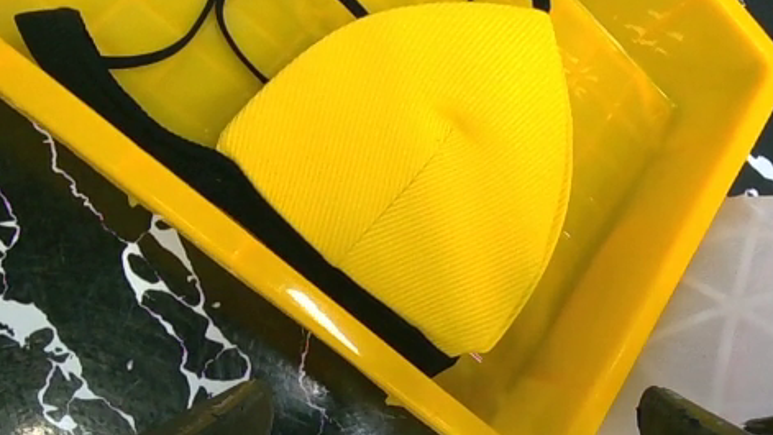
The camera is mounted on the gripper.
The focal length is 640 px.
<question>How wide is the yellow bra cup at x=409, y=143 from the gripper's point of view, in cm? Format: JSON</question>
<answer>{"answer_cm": 11.8}</answer>
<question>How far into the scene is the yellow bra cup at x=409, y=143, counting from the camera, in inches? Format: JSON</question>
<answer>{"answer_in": 9.9}</answer>
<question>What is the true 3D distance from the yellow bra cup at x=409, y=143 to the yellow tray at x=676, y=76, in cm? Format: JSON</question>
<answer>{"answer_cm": 17.4}</answer>
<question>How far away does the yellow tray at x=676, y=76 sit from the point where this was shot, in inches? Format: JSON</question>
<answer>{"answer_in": 13.4}</answer>
